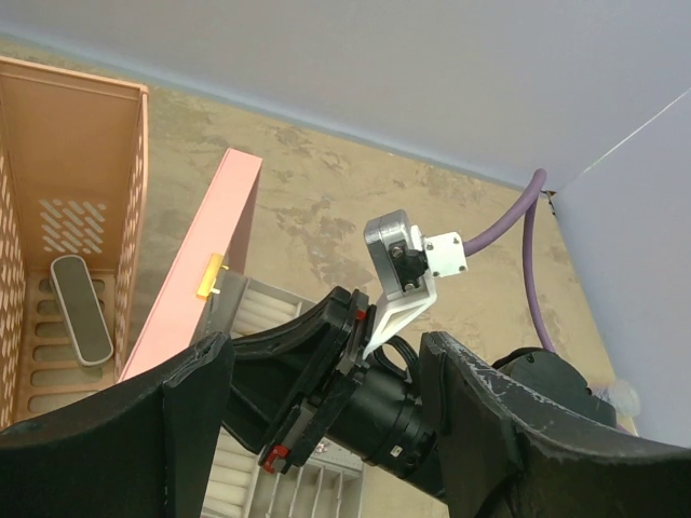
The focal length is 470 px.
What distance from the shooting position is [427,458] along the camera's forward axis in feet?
0.832

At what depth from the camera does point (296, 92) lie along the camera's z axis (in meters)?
0.747

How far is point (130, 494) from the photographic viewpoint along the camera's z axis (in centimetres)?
7.9

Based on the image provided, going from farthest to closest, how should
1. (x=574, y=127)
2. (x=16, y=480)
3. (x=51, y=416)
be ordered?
1. (x=574, y=127)
2. (x=51, y=416)
3. (x=16, y=480)

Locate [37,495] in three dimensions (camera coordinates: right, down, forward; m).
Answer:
(-0.037, 0.029, 0.056)

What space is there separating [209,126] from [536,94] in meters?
0.553

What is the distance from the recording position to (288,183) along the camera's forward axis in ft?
2.277

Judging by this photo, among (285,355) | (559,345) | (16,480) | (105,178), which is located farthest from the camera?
(559,345)

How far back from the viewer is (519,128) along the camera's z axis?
2.860ft

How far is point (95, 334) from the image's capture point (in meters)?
0.426

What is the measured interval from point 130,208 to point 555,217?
944mm

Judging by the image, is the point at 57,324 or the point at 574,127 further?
the point at 574,127

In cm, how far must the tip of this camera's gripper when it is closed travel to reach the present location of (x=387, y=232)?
9.7

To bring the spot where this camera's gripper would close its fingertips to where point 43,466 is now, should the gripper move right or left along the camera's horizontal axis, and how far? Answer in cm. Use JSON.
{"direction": "left", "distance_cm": 3.3}

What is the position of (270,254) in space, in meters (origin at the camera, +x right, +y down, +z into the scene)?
(-0.099, -0.006, 0.617)

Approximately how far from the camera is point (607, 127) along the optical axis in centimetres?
89.6

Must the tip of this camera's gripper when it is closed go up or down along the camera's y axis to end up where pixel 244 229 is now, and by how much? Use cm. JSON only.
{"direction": "up", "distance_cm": 5.3}

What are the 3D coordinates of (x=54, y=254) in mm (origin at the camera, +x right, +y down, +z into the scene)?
(-275, -5, 442)

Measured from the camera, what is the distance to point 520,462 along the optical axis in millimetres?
69

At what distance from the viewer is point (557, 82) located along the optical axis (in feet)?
2.578

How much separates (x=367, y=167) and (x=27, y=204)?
1.712ft

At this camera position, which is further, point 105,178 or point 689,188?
point 689,188

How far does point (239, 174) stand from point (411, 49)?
478mm

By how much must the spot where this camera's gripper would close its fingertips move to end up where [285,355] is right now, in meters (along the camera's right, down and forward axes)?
(-0.029, 0.027, 0.109)

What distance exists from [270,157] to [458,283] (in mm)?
357

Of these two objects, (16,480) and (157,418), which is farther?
(157,418)

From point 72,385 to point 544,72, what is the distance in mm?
798
